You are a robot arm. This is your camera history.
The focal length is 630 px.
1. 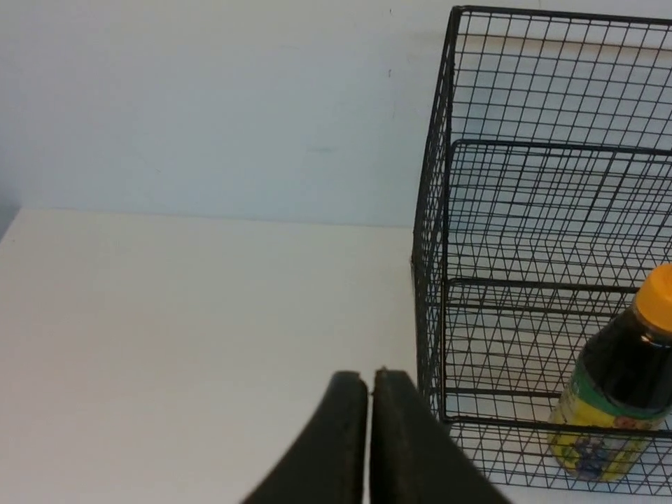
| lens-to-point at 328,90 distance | 19.9 in |
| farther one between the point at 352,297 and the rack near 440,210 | the point at 352,297 |
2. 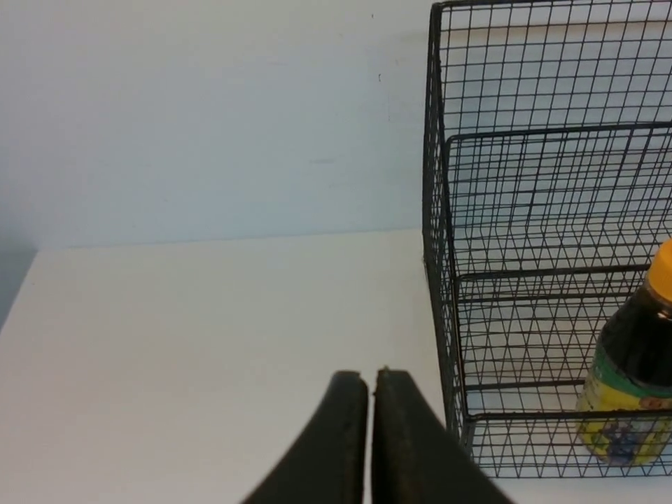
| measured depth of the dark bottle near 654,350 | 12.2 in |
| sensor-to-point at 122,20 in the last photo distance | 18.2 in |
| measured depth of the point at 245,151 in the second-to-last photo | 21.7 in |
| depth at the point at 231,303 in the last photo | 21.9 in |
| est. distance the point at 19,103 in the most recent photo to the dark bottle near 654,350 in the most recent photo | 19.0 in |
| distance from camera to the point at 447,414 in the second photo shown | 17.3 in |
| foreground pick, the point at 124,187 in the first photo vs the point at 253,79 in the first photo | the point at 253,79 in the first photo |
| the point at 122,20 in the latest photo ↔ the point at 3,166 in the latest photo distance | 7.2 in |
